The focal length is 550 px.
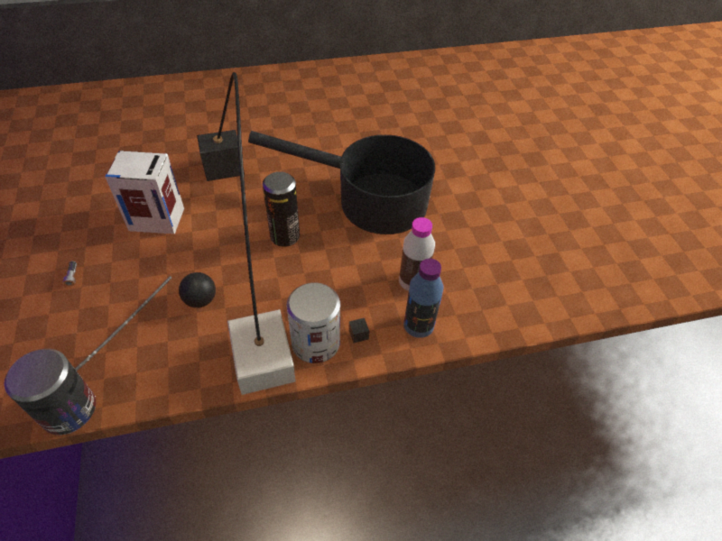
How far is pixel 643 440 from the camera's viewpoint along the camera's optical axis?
1.478m

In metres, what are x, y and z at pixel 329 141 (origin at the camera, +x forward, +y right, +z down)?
(1.160, -0.066, -0.274)

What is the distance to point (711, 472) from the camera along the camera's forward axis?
142.9 cm

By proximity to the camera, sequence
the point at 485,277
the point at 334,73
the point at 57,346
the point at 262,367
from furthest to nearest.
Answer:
the point at 334,73 > the point at 485,277 > the point at 57,346 > the point at 262,367

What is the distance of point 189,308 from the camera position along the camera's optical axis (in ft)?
2.884

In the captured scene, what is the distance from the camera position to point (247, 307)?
2.903 ft

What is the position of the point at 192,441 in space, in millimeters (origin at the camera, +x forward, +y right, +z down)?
(1439, -443, 450)

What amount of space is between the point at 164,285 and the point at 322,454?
2.391 feet

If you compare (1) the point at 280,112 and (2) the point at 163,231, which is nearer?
(2) the point at 163,231

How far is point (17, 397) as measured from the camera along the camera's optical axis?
660mm

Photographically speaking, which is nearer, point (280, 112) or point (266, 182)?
point (266, 182)

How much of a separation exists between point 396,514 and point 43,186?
106.9cm

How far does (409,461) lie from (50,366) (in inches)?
38.39

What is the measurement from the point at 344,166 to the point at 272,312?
0.332 m

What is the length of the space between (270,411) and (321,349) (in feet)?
2.562

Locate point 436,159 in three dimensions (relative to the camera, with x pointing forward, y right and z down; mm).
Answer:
(1133, 156, -231)

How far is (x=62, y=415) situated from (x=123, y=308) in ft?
0.692

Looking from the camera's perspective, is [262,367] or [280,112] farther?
[280,112]

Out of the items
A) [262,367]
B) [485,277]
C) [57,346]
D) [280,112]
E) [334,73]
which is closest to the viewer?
[262,367]

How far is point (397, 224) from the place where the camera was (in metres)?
0.977

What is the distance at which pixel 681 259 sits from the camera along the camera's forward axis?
978mm

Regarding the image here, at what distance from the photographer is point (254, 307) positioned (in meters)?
0.758

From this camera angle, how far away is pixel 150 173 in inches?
34.93
